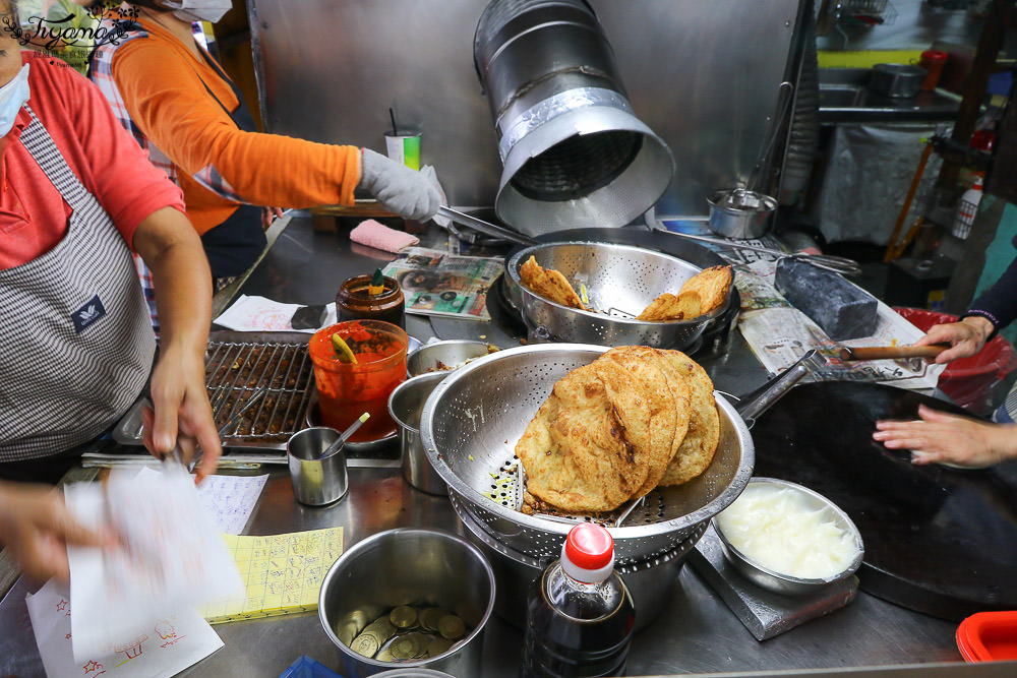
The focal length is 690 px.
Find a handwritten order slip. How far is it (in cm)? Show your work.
Location: (279, 573)
Opposite edges: (203, 616), (342, 536)
Size in pixels = √((342 - 203)² + (616 - 536)²) = 160 px
Physical size ≈ 15.7 cm
Distance = focal length · physical size / size in pixels = 690 · 15.7 / 160 = 67.7 cm
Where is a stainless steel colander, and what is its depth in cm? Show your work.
Location: (496, 475)
Opposite edges: (423, 414), (722, 508)
Size in pixels = √((722 - 423)² + (508 - 414)²) = 313 px
Physical size ≈ 31.8 cm
Distance = focal length · physical size / size in pixels = 690 · 31.8 / 313 = 70.1 cm
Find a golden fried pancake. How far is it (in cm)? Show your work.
Location: (580, 448)
Opposite edges: (564, 376), (593, 511)
Size in pixels = √((593 - 564)² + (511 - 376)²) = 138 px
Physical size ≈ 13.5 cm
Distance = focal length · physical size / size in pixels = 690 · 13.5 / 138 = 67.5 cm
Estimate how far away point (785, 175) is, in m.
1.692
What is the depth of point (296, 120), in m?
1.609
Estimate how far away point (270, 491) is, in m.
0.778
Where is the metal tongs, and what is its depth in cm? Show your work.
Location: (802, 256)
Opposite edges: (658, 230), (859, 268)
Size in pixels = √((859 - 658)² + (268 - 230)²) = 205 px
Physical size ≈ 36.6 cm
Distance = focal length · physical size / size in pixels = 690 · 36.6 / 205 = 123.2 cm
